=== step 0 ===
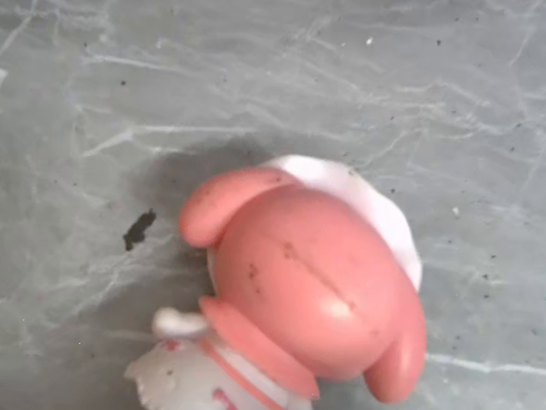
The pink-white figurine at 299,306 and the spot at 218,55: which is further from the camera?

The spot at 218,55.

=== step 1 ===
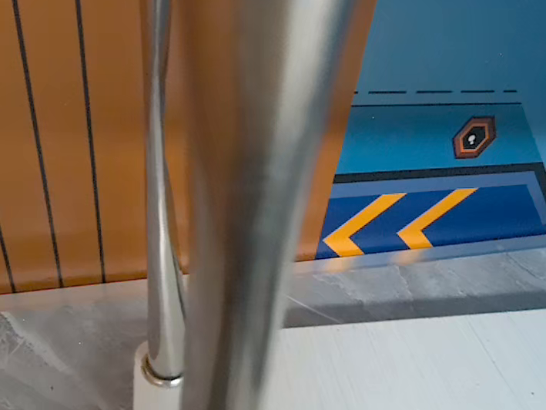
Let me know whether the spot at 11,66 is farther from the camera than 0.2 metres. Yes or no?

Yes.

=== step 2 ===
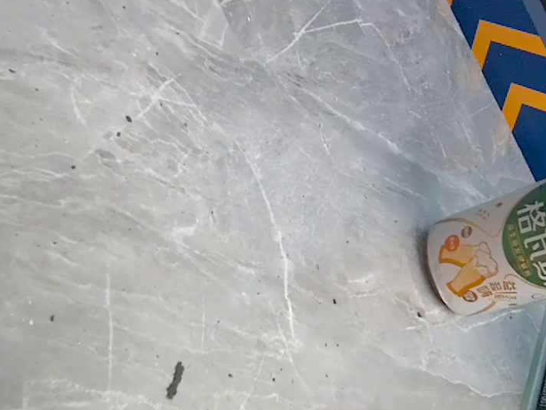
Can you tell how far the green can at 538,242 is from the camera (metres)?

0.294 metres.

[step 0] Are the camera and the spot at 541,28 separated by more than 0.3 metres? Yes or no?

No.

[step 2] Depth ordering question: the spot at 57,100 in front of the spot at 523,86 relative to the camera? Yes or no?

Yes.

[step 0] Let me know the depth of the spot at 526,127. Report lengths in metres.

0.156 metres.

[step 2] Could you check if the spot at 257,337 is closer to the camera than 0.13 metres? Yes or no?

No.

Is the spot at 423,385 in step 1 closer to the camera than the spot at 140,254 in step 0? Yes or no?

No.

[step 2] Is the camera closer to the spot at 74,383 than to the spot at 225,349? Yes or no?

Yes.

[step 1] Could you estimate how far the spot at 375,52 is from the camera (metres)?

0.402 metres.

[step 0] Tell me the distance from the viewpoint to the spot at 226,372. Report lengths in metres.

0.097 metres.

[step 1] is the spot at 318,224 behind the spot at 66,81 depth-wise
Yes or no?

Yes.

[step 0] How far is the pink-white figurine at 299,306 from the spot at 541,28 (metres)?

0.127 metres.

